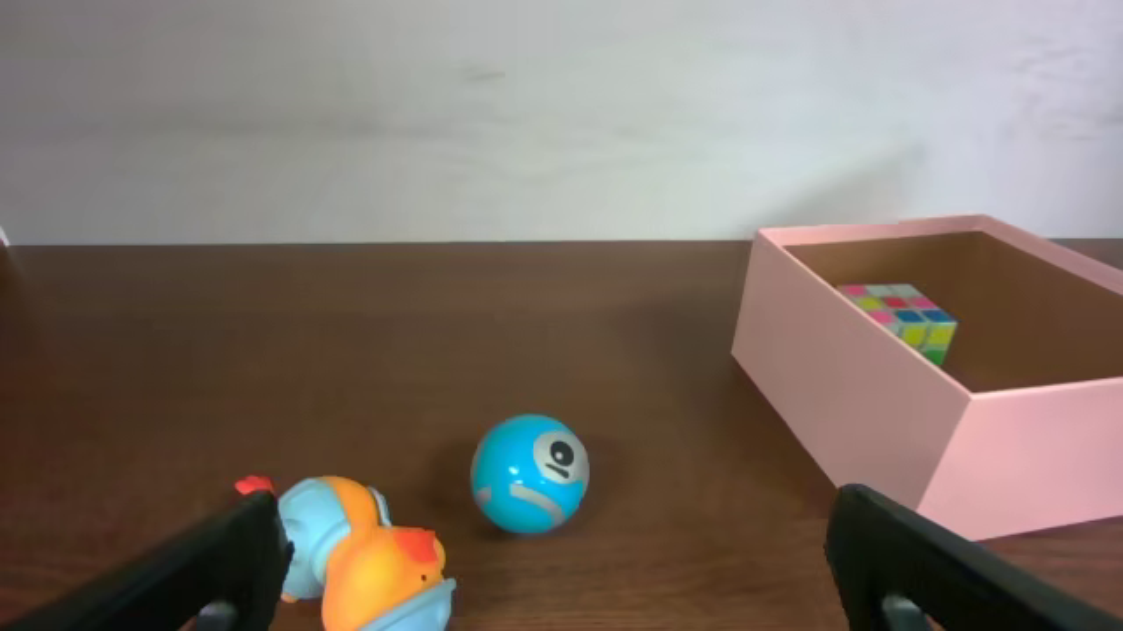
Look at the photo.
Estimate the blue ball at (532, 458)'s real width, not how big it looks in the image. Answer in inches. 2.2
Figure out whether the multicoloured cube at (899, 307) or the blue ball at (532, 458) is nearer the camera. blue ball
